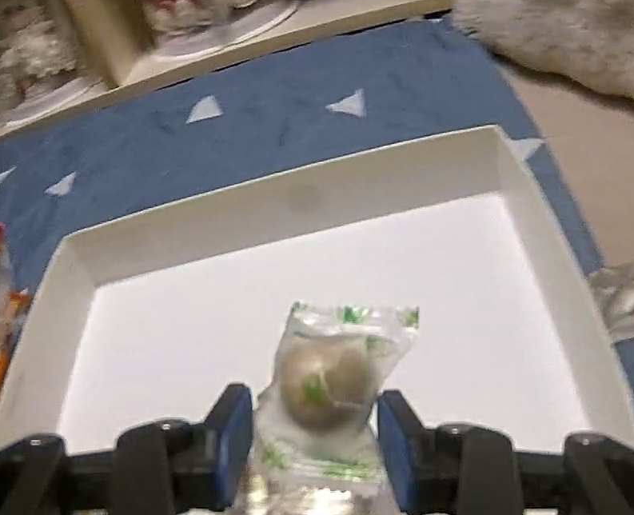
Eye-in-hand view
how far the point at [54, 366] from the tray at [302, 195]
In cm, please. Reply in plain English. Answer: The real-world distance between the point at [54, 366] and the tray at [302, 195] is approximately 20.4 centimetres.
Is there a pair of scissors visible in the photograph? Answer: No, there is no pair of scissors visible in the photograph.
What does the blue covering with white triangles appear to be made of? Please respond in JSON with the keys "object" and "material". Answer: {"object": "blue covering with white triangles", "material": "fabric"}
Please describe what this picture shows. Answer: The picture shows a gripper with two dark fingers around a small transparent packet with green markings, in front of a shallow white container resting on a blue cloth with white triangles.
